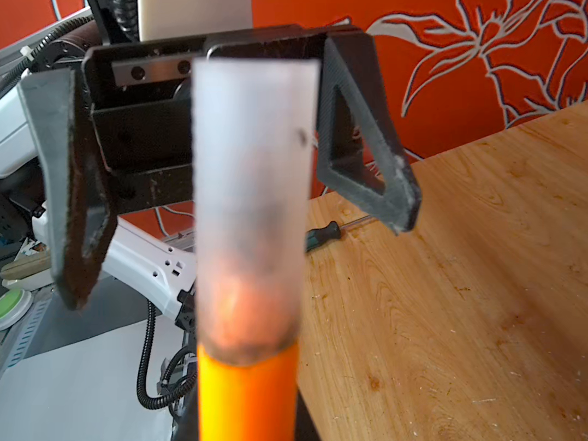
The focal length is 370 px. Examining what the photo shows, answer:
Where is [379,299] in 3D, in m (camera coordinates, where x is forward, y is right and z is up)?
(0.530, 0.109, -0.097)

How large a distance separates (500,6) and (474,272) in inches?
16.61

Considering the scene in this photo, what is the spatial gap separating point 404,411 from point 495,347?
121 mm

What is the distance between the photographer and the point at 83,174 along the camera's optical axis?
4.26 inches

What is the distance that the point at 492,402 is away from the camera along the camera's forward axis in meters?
0.417

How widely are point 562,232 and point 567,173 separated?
0.116 m

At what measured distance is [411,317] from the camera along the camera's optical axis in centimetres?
50.2

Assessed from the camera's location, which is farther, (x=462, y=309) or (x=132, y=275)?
(x=462, y=309)

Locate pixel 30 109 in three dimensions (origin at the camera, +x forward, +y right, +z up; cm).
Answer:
(11.1, -8.9, 3.5)

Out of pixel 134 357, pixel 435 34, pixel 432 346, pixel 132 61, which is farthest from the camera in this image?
pixel 435 34

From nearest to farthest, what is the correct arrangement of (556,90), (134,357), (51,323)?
1. (134,357)
2. (51,323)
3. (556,90)

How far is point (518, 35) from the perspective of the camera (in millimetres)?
662

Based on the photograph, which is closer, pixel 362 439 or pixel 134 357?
pixel 362 439

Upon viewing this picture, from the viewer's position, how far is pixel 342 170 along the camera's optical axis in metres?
0.171

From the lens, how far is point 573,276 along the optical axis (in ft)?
1.590

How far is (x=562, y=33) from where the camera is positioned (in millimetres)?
675

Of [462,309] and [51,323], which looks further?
[51,323]

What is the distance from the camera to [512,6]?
0.632 m

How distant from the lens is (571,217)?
54.2 centimetres

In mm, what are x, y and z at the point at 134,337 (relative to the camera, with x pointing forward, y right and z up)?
(599, -268, -179)

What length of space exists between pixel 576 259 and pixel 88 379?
69.1 centimetres

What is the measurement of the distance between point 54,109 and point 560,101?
2.899 feet

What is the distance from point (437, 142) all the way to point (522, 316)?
0.379m
